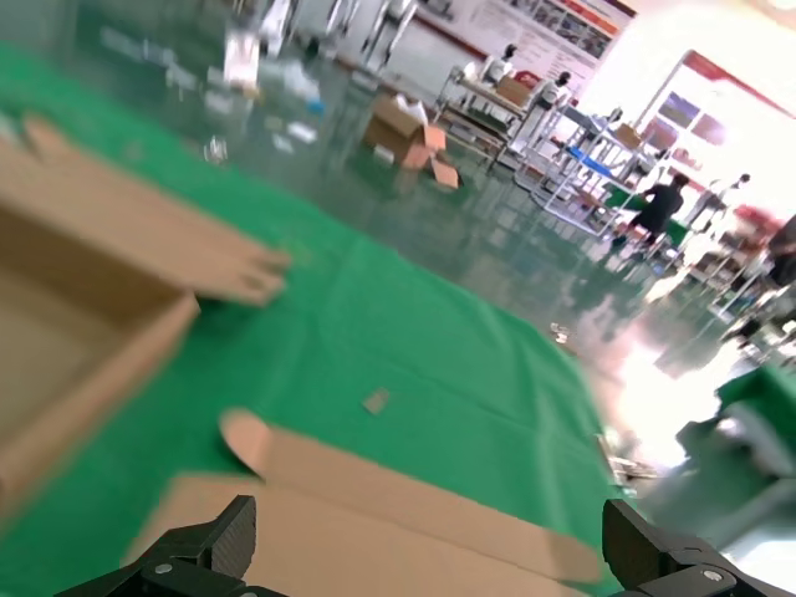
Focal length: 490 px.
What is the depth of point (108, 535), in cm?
24.5
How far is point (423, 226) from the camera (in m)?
3.393
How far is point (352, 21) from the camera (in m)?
5.991
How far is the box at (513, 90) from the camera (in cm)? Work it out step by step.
Real size ≈ 40.3 cm
Edge pixels: (499, 82), (529, 99)
Size in pixels = √((529 - 499)² + (99 - 82)²) = 34 px
Depth = focal length × real size / size in pixels = 490 × 40.3 / 34 = 580.8 cm
